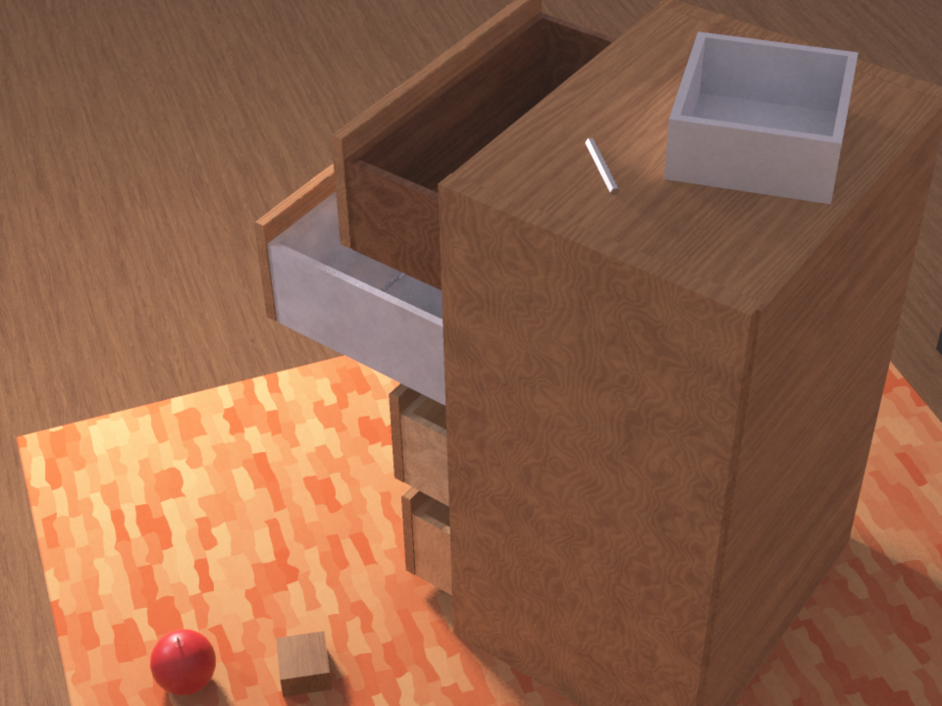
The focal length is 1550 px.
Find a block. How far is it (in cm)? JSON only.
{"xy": [303, 664], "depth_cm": 159.1}
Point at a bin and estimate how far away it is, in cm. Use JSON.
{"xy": [765, 100], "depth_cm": 133.2}
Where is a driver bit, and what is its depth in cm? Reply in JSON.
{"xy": [602, 167], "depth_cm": 125.9}
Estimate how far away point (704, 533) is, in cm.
130.6
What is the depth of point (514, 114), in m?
1.562
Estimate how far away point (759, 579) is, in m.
1.458
